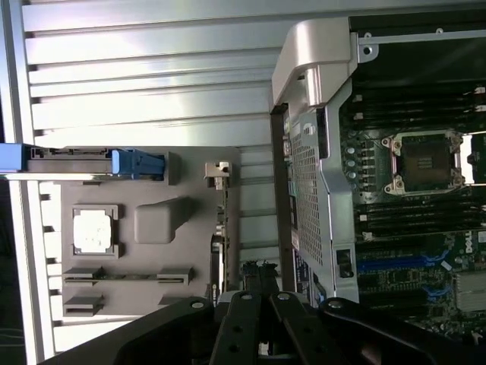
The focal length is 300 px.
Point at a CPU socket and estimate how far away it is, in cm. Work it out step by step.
Pixel: (426, 157)
Edges: (391, 164), (460, 160)
Span in the image = sqrt((460 - 391)^2 + (164 - 160)^2) = 69 px
Real span ≈ 8.2 cm
Depth = focal length * real span / span in the image = 300 * 8.2 / 69 = 35.7 cm
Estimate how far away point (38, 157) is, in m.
0.214
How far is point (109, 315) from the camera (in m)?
0.376
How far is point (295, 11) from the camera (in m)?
0.365
